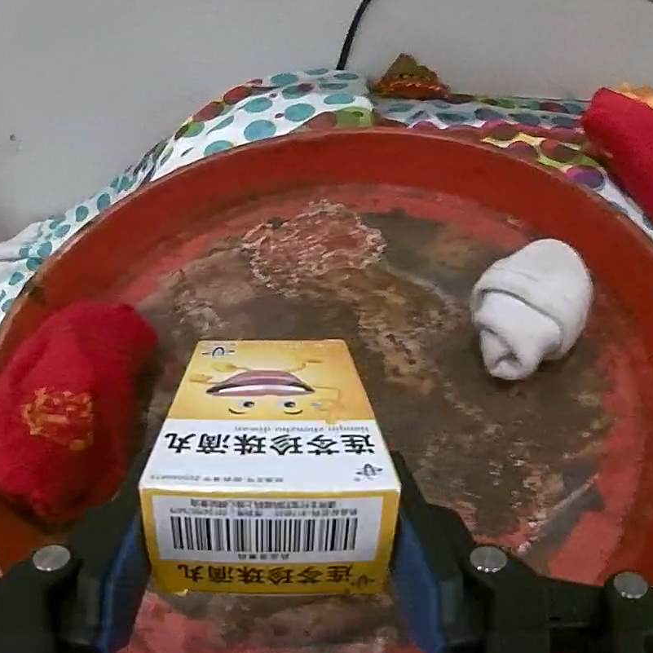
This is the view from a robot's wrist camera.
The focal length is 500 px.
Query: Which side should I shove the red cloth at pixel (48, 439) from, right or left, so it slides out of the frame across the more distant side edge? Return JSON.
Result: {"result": "left"}
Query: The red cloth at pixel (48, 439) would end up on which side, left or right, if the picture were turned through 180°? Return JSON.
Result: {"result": "right"}
